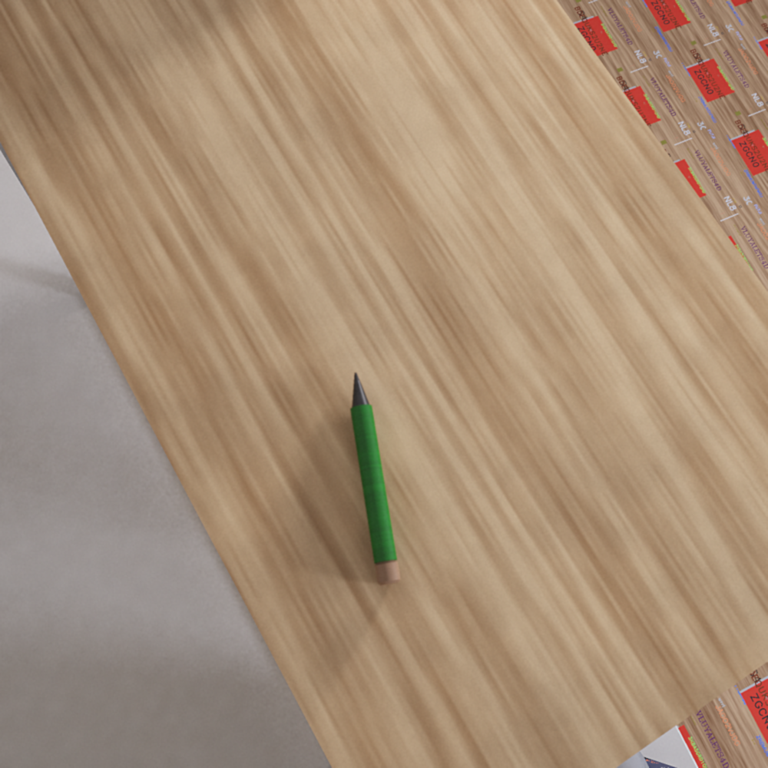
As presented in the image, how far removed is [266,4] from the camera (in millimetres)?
413

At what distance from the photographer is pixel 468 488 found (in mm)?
355

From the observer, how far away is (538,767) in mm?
327

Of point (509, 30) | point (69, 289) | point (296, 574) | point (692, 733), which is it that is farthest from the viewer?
point (692, 733)

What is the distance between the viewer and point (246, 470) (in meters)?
0.349

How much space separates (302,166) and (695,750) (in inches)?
59.00

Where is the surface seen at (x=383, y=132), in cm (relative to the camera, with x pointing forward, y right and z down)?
(39.9, 0.0, -11.5)

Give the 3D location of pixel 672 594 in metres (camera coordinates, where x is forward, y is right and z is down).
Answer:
(0.351, 0.116, 0.085)

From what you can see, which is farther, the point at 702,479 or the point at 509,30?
the point at 509,30

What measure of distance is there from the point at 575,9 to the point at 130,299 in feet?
6.206

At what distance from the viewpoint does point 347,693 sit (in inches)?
12.93

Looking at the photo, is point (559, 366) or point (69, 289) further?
point (69, 289)

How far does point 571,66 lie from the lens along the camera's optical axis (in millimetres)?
419

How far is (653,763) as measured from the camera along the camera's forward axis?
694mm

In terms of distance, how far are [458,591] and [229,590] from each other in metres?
0.468

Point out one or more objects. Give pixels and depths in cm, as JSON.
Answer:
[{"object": "pen", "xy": [373, 488], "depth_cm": 34.2}]

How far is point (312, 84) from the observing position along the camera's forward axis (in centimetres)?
40.2

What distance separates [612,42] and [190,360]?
187.5 cm
